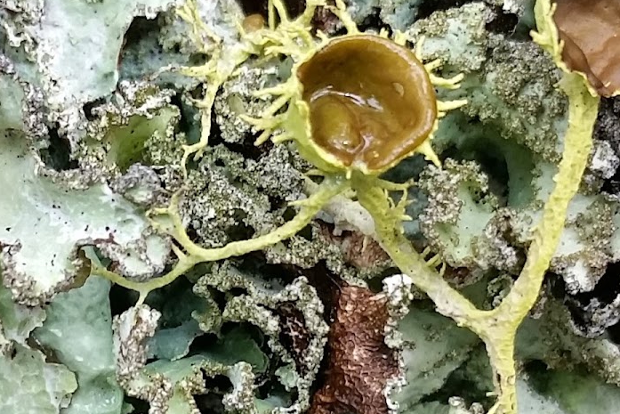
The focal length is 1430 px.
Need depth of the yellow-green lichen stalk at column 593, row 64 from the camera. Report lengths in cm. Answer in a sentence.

From the viewpoint of this photo, the yellow-green lichen stalk at column 593, row 64 is 7.2 centimetres away.

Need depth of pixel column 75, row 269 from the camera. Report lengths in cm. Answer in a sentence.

From the viewpoint of this photo, pixel column 75, row 269 is 7.4 centimetres away.

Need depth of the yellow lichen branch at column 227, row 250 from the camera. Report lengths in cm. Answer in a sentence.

From the viewpoint of this photo, the yellow lichen branch at column 227, row 250 is 7.5 centimetres away.

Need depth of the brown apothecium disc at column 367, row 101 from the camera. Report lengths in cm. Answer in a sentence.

From the viewpoint of this photo, the brown apothecium disc at column 367, row 101 is 7.0 centimetres away.

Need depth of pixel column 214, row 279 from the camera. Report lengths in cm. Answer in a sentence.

From the viewpoint of this photo, pixel column 214, row 279 is 7.8 centimetres away.

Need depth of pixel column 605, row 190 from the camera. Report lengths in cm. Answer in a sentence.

From the viewpoint of this photo, pixel column 605, row 190 is 7.8 centimetres away.

